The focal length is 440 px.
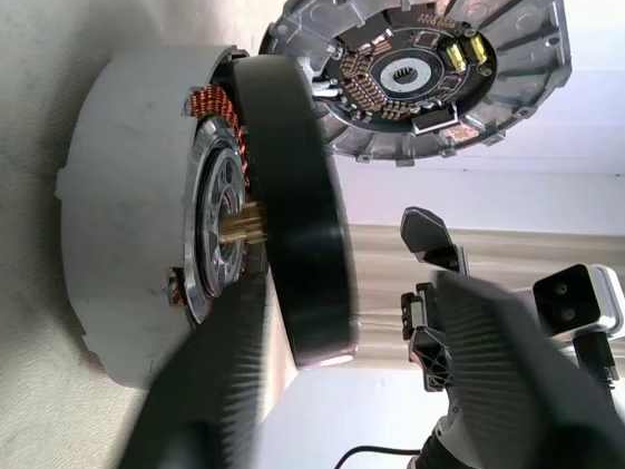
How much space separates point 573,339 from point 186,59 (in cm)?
27.0

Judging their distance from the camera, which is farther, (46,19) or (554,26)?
(554,26)

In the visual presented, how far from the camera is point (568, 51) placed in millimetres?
121

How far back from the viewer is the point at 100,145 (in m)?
0.083

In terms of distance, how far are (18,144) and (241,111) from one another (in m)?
0.043

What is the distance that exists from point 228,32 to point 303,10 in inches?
4.79

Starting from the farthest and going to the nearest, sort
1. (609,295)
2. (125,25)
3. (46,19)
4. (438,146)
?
(609,295) > (438,146) > (125,25) > (46,19)

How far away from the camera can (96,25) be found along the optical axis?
99 millimetres

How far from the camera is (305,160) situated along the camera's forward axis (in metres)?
0.093

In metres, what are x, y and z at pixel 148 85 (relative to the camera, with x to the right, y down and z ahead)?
(-0.034, -0.031, 0.091)

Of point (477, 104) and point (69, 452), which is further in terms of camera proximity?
point (477, 104)

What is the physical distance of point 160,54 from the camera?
0.099 metres

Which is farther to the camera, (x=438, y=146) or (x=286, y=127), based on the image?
(x=438, y=146)

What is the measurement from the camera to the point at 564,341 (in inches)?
10.63

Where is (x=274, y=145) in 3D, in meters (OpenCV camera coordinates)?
(-0.008, -0.019, 0.093)

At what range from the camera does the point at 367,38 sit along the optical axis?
12.5 centimetres

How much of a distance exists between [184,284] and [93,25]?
0.063 meters

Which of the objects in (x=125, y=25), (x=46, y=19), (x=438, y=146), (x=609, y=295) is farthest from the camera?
(x=609, y=295)

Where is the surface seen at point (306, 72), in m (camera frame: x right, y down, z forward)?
(-0.002, -0.048, 0.132)

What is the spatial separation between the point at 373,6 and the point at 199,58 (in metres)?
0.046

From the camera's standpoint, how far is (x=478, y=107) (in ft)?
0.482

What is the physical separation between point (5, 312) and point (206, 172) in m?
0.046

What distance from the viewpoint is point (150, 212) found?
3.18 inches
